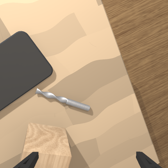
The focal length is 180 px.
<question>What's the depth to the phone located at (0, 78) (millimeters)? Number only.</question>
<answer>251</answer>
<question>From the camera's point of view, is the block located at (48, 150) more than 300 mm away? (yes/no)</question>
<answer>no</answer>
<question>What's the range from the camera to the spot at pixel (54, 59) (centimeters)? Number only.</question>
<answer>26.8</answer>
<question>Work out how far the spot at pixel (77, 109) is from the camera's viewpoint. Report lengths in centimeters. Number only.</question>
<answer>29.6</answer>
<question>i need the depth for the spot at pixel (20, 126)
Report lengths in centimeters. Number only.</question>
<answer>28.2</answer>
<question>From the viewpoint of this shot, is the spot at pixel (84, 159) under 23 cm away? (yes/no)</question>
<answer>no</answer>
